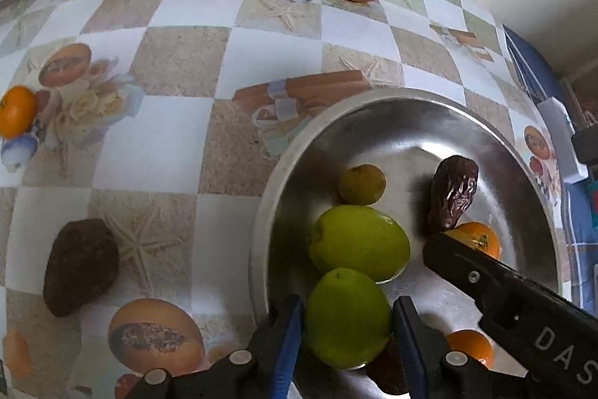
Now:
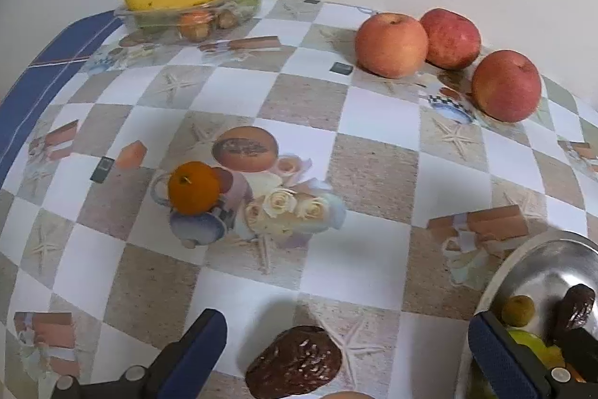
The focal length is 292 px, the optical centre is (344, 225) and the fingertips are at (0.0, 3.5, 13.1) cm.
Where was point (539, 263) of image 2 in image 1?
[390, 131]
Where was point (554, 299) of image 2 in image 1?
[423, 177]
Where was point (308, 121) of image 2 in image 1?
[122, 25]
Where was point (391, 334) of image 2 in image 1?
[187, 222]
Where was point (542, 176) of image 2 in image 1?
[400, 47]
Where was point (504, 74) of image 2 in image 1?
out of view
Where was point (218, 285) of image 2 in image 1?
[28, 201]
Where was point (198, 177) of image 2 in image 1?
[13, 98]
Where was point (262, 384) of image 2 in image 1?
[49, 293]
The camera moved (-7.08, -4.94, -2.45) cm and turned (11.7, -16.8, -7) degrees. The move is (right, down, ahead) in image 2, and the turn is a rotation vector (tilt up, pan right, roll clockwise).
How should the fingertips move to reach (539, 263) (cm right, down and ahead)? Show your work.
In image 1: (390, 131)
Lens distortion: too large to triangulate
Estimated depth ~ 19.6 cm
Right of the camera ~ 15.7 cm
Down from the camera ~ 3.0 cm
Offset = (right, down, depth) - fingertips = (15.7, 3.0, 19.6) - (0.0, 3.5, 13.1) = (15.7, -0.5, 6.5) cm
Would the fingertips close on that exact spot? no
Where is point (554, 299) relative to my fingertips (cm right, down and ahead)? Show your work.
In image 1: (423, 177)
Lens distortion: too large to triangulate
Estimated depth ~ 20.1 cm
Right of the camera ~ 18.3 cm
Down from the camera ~ 6.4 cm
Offset = (right, down, depth) - fingertips = (18.3, 6.4, 20.1) - (0.0, 3.5, 13.1) = (18.3, 2.9, 7.0) cm
Would the fingertips close on that exact spot? no
